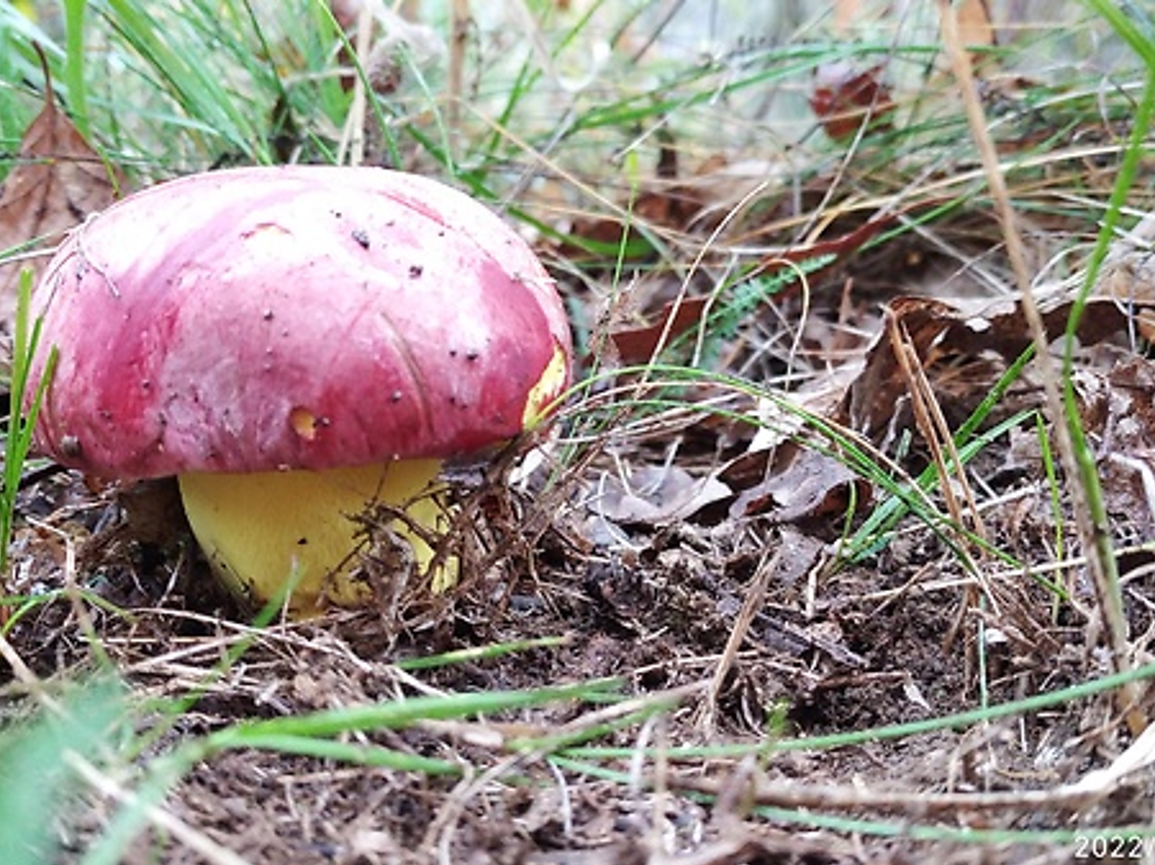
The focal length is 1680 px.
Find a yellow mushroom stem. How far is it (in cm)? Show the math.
Pixel: (316, 530)
Endpoints: (193, 530), (445, 530)
Apparent size = 445 - 193 = 252 px
Actual size ≈ 4.5 cm
Depth = focal length * actual size / apparent size = 1680 * 4.5 / 252 = 30.0 cm
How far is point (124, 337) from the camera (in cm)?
27.2
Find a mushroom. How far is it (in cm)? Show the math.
Pixel: (293, 363)
Endpoints: (32, 368), (565, 352)
Apparent size = sqrt((565 - 32)^2 + (368 - 352)^2) = 533 px
Actual size ≈ 8.7 cm
Depth = focal length * actual size / apparent size = 1680 * 8.7 / 533 = 27.4 cm
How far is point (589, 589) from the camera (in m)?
0.325
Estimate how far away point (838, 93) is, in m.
0.530
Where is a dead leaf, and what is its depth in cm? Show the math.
Pixel: (701, 306)
Endpoints: (619, 350), (915, 209)
Apparent size = sqrt((915 - 619)^2 + (350 - 209)^2) = 328 px
Actual size ≈ 8.2 cm
Depth = focal length * actual size / apparent size = 1680 * 8.2 / 328 = 42.0 cm
